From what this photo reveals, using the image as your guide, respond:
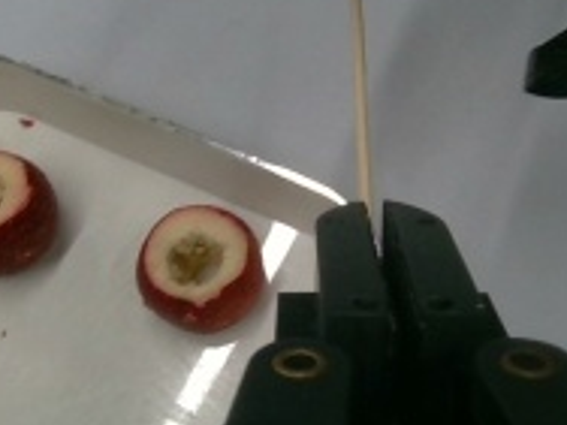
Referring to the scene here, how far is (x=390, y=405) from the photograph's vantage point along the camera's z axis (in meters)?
0.080

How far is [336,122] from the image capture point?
19.2 cm

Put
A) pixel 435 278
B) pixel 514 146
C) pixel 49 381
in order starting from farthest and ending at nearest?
1. pixel 514 146
2. pixel 49 381
3. pixel 435 278

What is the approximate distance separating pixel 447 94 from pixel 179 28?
3.40 inches

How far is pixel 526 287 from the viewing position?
6.67 inches

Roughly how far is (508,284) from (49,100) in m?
0.136

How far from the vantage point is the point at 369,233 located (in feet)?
0.311

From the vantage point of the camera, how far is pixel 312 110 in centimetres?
19.4

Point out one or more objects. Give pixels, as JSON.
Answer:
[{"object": "thin wooden skewer", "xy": [363, 85]}]

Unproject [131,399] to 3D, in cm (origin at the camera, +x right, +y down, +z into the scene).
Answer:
(-3.7, 4.6, 16.2)

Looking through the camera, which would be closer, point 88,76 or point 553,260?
point 553,260

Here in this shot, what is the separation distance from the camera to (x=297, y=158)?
188mm

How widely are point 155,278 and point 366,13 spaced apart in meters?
0.111

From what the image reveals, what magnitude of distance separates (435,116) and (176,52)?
3.23 inches

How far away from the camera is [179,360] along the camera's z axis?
0.165 meters

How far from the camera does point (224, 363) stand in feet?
0.539

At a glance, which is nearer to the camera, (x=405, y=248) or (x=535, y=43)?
(x=405, y=248)

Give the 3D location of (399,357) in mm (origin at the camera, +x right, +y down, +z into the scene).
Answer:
(15, 18, 82)
